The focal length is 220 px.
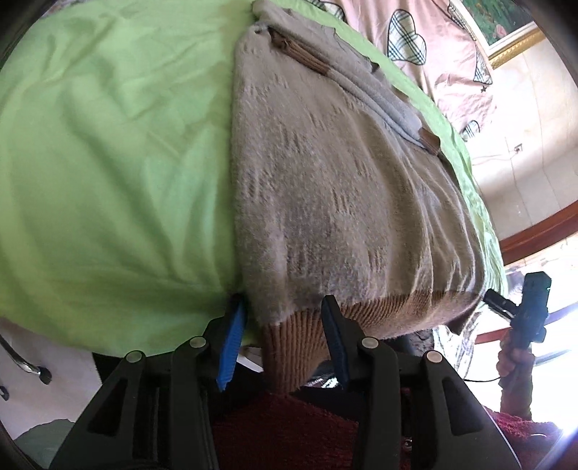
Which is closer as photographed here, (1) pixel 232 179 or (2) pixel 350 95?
(1) pixel 232 179

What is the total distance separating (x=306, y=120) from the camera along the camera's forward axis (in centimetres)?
14.9

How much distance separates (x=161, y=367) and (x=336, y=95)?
274mm

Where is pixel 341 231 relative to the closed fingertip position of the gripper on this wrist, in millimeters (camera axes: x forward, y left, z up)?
(8, -37, 42)

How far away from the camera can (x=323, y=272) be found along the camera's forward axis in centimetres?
12.6

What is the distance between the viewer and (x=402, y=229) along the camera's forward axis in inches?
6.86

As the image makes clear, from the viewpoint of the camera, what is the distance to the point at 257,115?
124 millimetres

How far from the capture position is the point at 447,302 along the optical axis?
221 mm

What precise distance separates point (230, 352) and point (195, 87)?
0.148m

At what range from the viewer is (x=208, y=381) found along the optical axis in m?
0.061

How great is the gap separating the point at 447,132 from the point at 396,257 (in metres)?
0.814

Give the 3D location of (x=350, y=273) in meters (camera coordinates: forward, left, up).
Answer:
(0.134, -0.041, -0.019)

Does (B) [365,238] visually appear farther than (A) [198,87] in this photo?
Yes

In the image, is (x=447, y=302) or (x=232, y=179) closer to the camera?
(x=232, y=179)

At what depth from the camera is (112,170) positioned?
2.91 inches

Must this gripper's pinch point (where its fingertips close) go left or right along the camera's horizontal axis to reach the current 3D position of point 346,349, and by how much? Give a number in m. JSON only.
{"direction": "right", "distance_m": 0.024}

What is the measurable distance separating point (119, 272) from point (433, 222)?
310 mm

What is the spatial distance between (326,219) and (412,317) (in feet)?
0.452

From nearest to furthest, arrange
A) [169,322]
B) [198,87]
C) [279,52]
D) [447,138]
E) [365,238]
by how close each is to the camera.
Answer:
[169,322] → [198,87] → [365,238] → [279,52] → [447,138]

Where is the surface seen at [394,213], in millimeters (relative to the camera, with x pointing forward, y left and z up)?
(173, -93, 25)

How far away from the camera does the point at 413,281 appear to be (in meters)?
0.167

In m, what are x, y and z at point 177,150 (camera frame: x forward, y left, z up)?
(0.094, 0.052, 0.045)

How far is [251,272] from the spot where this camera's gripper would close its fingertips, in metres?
0.037

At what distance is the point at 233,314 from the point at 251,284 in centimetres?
1.8

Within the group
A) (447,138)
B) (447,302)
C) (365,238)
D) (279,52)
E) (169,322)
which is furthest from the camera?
(447,138)

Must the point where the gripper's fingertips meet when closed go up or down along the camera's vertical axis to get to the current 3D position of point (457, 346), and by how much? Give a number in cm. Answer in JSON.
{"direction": "down", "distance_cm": 60.3}

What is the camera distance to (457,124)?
2.077ft
